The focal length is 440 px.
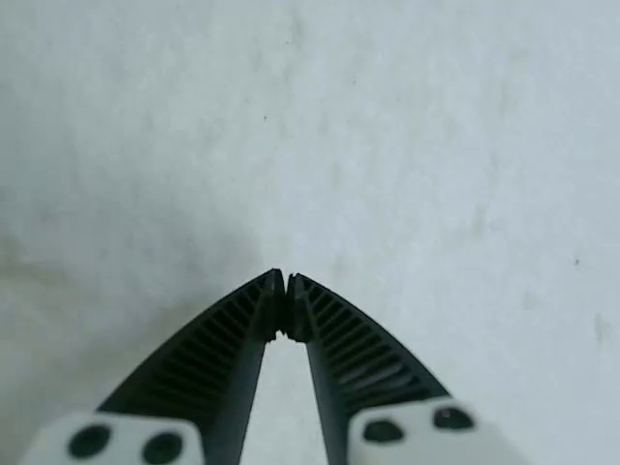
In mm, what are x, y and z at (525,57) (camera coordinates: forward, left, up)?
(205, -97, 82)

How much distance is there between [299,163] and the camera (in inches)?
6.46

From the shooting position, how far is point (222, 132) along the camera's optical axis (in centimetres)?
15.3

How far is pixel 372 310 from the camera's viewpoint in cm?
18.0

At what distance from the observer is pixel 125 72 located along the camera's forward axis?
0.466 ft

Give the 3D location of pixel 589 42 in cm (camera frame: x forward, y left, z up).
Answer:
(22.0, -13.6, 9.6)

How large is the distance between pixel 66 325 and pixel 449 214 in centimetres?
15.1

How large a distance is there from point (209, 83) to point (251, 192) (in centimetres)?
4.0

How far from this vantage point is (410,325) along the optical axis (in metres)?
0.187

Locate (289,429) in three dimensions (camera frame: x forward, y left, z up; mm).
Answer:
(169, 12, -76)

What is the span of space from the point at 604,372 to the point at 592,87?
0.492 ft

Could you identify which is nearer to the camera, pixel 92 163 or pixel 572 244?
pixel 92 163

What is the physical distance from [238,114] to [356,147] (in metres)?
0.048

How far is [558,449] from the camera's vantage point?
0.739ft

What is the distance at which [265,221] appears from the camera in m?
0.160

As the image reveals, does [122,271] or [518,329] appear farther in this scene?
[518,329]

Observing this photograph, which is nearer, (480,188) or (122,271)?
(122,271)

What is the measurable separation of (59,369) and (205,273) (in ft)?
0.172

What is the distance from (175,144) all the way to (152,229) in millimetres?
29

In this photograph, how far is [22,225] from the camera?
13.0 cm

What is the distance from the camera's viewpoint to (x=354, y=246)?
0.174 meters
